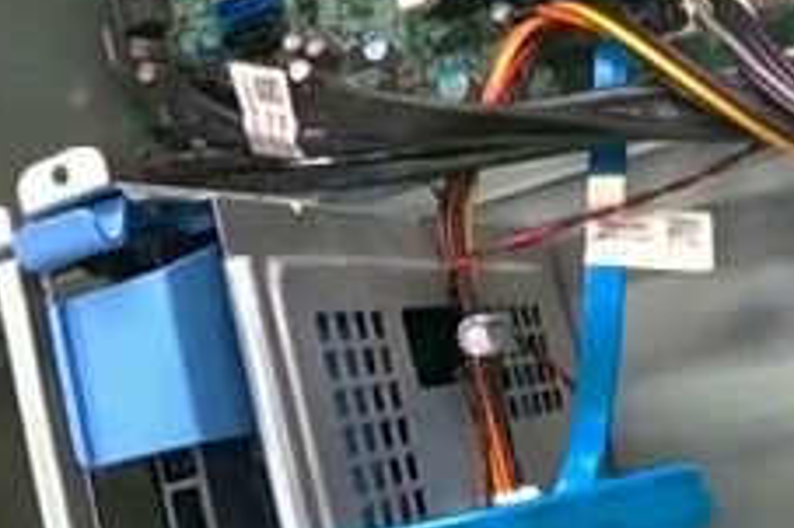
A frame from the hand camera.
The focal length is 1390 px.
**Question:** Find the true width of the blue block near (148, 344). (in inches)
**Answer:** 1.1 inches.

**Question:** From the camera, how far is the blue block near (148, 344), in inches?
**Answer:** 8.2 inches.

